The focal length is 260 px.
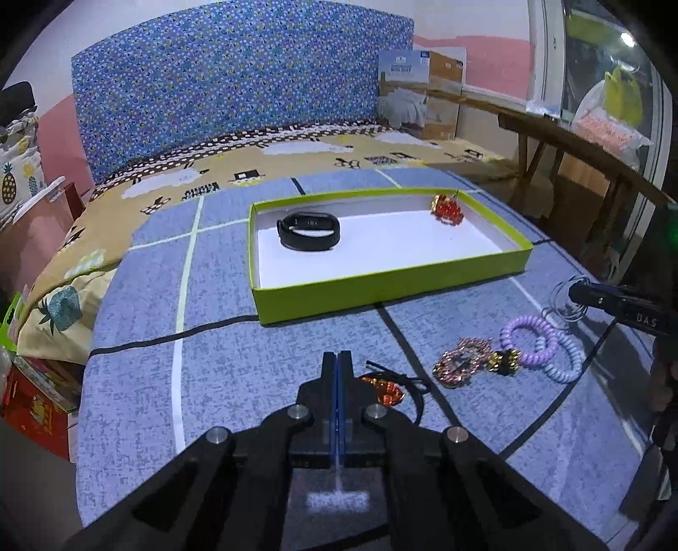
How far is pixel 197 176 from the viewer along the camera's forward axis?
0.682 meters

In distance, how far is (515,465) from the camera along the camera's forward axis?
0.101 meters

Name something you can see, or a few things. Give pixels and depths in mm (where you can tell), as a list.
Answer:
- green box lid [381, 292]: 192 mm
- blue patterned headboard [237, 93]: 957 mm
- pale blue coil band [563, 360]
- black wristband [309, 231]
- red-black cord bracelet [385, 388]
- red bead bracelet [446, 209]

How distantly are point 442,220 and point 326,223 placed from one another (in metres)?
0.154

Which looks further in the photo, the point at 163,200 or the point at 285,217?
the point at 163,200

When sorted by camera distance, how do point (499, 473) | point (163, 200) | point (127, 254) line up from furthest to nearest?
point (163, 200) > point (127, 254) > point (499, 473)

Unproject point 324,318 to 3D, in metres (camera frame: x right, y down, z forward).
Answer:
(-0.008, 0.020, 0.192)

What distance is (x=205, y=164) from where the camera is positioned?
0.788 metres

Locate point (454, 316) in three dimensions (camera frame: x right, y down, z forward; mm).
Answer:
(95, 20, 193)

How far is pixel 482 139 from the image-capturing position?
1.100 m

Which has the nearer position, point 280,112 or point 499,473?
point 499,473

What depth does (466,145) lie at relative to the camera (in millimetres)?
1109

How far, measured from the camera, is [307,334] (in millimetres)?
182

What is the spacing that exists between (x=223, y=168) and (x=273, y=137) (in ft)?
1.613

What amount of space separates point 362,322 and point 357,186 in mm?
268

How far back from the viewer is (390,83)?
1.095m

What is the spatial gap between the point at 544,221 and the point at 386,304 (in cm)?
122.1

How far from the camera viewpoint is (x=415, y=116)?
1.093 metres
